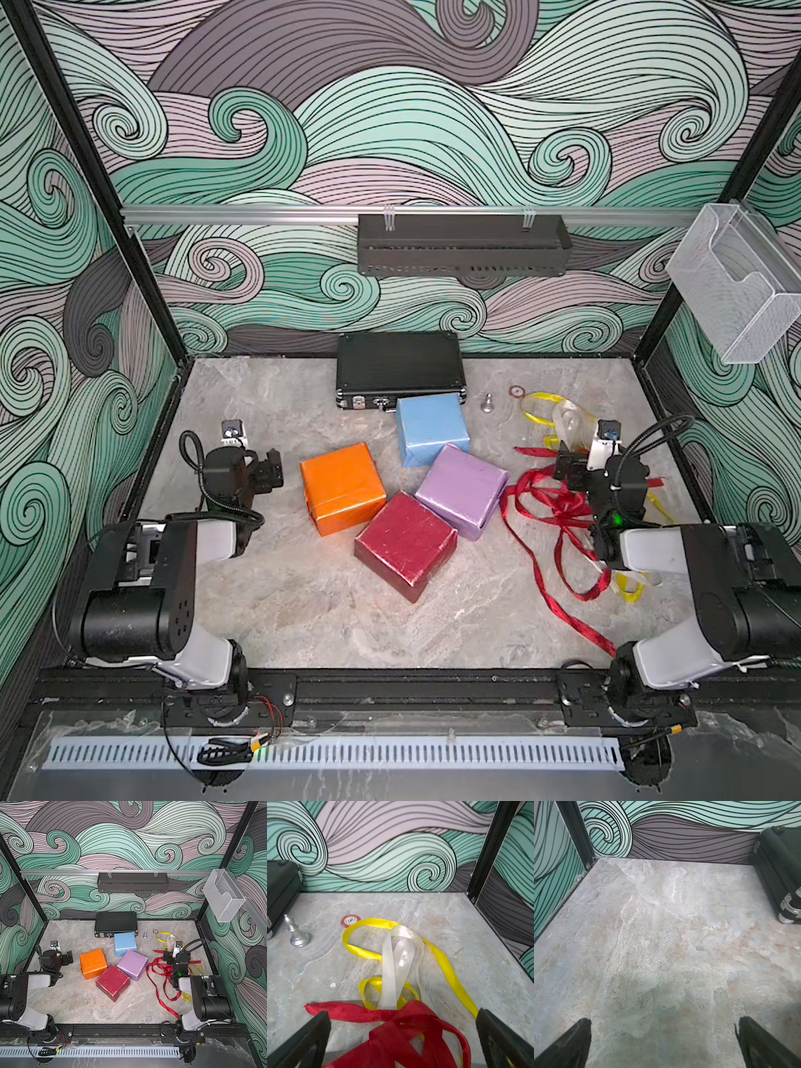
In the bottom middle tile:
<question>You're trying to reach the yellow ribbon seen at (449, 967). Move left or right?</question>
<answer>right</answer>
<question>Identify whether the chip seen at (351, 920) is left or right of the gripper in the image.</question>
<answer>left</answer>
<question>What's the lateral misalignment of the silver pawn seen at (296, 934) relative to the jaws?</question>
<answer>left by 17.9 cm</answer>
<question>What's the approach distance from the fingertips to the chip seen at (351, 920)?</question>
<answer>approximately 24.4 cm</answer>
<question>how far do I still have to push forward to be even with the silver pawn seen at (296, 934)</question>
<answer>approximately 16.4 cm</answer>
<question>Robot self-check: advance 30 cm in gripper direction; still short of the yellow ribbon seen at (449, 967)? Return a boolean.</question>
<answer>false</answer>
